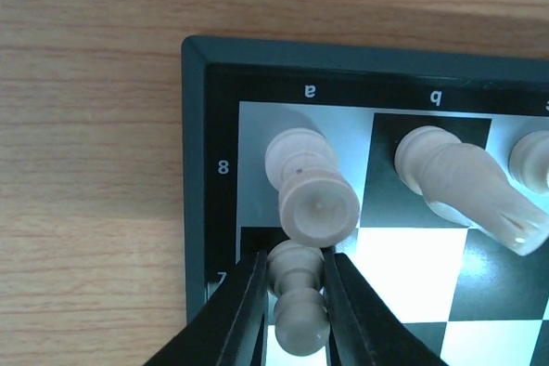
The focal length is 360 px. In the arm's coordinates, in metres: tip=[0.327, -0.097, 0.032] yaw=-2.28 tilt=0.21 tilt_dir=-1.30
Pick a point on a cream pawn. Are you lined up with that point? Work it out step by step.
Cream pawn: at (299, 296)
Going straight down, the gripper lands at: (296, 275)
Gap right in the picture ≈ -0.001 m
Gap up in the picture ≈ 0.003 m
Picture right, in the arm's axes = (cos(yaw), sin(yaw)) = (cos(-2.28), sin(-2.28)) = (-0.651, -0.759)
Picture up, in the arm's axes = (-sin(yaw), cos(yaw)) = (0.759, -0.651)
Move = gap right · picture right + gap up · picture up = -0.001 · (-0.651, -0.759) + 0.003 · (0.759, -0.651) = (0.003, -0.001) m
Target = tip + move = (0.327, -0.097) + (0.003, -0.001) = (0.330, -0.098) m
Length of the move = √(0.003² + (-0.001)²) = 0.003 m
Lined up (within 0.02 m)? 0.003 < 0.02, so yes
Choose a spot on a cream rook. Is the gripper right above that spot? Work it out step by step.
Cream rook: at (311, 185)
Going straight down, the gripper lands at: (296, 275)
Gap right in the picture ≈ -0.001 m
Gap up in the picture ≈ 0.036 m
Picture right, in the arm's axes = (cos(yaw), sin(yaw)) = (cos(-2.28), sin(-2.28)) = (-0.651, -0.759)
Picture up, in the arm's axes = (-sin(yaw), cos(yaw)) = (0.759, -0.651)
Move = gap right · picture right + gap up · picture up = -0.001 · (-0.651, -0.759) + 0.036 · (0.759, -0.651) = (0.028, -0.023) m
Target = tip + move = (0.327, -0.097) + (0.028, -0.023) = (0.355, -0.120) m
Length of the move = √(0.028² + (-0.023)²) = 0.036 m
Lined up (within 0.02 m)? 0.036 ≥ 0.02, so no
